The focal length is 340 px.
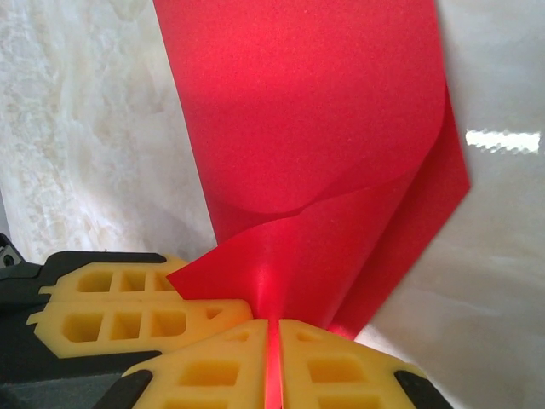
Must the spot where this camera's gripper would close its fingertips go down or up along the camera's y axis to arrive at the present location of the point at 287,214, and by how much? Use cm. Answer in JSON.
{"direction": "up", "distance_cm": 3.3}

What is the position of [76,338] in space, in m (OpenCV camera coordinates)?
(-0.056, 0.037, 0.094)

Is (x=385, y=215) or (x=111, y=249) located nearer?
(x=385, y=215)

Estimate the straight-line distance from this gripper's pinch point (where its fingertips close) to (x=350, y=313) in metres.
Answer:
0.023

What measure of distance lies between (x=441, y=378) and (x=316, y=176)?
2.43 inches

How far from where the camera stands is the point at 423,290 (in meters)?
0.082

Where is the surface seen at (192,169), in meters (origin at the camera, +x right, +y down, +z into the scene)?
(-0.033, -0.016, 0.139)

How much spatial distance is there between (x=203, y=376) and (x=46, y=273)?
0.251ft

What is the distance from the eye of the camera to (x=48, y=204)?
30.9cm

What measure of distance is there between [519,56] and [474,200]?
2.8cm

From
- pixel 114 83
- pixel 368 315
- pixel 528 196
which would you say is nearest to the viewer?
pixel 528 196

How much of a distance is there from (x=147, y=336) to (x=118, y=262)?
0.126ft

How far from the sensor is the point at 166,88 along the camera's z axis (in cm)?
14.0

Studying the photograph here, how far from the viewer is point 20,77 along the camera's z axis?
0.290 m

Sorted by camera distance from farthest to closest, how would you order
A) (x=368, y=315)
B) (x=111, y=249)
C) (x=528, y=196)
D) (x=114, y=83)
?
(x=111, y=249) → (x=114, y=83) → (x=368, y=315) → (x=528, y=196)

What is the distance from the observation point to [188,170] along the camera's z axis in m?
0.141

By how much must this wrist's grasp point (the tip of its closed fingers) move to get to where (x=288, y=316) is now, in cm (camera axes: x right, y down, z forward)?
(0.4, -0.1, 1.2)

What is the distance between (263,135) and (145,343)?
0.071 meters

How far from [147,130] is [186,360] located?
119mm

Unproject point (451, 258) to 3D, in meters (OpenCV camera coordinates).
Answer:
(0.041, 0.012, 0.076)

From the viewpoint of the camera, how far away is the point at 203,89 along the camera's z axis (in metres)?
0.123

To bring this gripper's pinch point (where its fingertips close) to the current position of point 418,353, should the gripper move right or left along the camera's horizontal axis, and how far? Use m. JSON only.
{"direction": "right", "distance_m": 0.037}

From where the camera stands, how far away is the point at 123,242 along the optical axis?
0.204m

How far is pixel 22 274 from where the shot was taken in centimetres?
11.3

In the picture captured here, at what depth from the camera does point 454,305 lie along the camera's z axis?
0.078 metres

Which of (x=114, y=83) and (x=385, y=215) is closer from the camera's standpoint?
(x=385, y=215)

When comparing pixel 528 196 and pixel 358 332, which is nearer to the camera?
pixel 528 196
